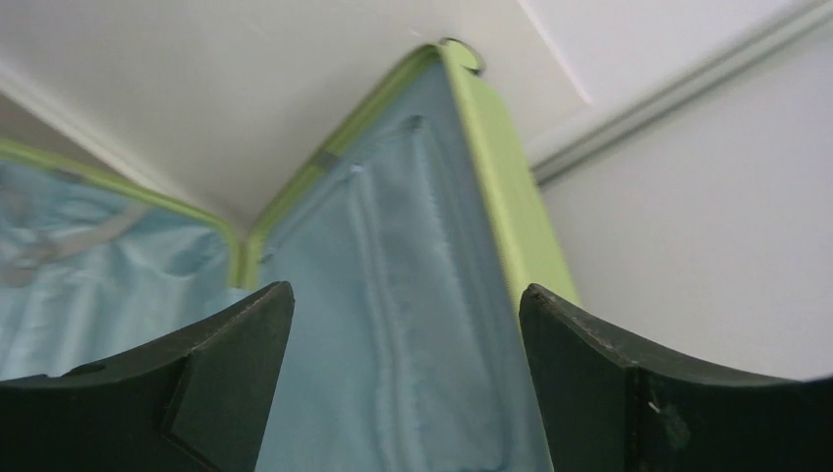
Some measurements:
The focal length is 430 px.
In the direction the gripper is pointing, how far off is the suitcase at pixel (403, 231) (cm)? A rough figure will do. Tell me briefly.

Something like 16 cm.

